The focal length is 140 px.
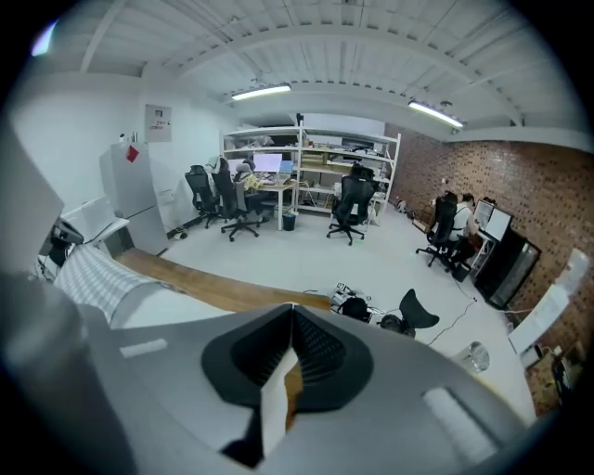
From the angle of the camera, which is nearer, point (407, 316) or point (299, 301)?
point (299, 301)

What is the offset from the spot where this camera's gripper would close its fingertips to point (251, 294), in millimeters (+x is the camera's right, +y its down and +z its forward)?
(-130, 129, 280)

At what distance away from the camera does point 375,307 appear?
1.063 metres

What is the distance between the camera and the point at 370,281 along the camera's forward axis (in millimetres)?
1348

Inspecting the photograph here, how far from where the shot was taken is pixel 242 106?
8.508ft

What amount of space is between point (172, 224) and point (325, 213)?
9.497 feet

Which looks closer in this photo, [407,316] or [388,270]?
[407,316]

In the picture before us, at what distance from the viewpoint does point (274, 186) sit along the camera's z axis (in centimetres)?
202.6

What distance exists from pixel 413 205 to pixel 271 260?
414.3 centimetres

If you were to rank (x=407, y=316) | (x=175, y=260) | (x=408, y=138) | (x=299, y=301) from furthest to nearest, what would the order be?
(x=408, y=138) > (x=175, y=260) > (x=407, y=316) > (x=299, y=301)

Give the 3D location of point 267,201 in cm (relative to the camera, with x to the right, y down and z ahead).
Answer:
(-66.6, -71.1, 310.2)

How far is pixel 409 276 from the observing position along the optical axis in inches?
55.18

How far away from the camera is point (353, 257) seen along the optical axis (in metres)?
1.717

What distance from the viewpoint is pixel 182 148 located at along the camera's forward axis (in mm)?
1695

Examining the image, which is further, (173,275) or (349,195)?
(349,195)

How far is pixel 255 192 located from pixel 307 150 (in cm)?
142.7

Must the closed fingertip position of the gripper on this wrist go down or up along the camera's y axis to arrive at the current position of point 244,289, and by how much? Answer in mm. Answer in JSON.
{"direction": "down", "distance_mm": 121}

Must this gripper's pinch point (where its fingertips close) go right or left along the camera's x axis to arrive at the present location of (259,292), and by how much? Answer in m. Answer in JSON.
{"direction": "left", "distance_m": 0.107}

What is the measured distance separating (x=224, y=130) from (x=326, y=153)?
2347 millimetres

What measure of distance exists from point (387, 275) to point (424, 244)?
1.522 meters

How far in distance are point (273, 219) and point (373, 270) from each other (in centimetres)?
189.7

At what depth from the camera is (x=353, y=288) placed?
127.7cm

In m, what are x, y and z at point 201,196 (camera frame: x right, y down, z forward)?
(-1.527, -0.594, 1.968)

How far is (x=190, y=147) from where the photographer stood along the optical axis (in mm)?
1854

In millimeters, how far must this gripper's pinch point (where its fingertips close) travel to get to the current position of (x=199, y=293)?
409

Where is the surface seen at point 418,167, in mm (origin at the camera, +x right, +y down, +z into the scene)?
(3546, -1934, 3150)

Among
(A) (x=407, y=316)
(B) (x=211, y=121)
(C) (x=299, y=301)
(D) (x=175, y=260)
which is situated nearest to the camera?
(C) (x=299, y=301)
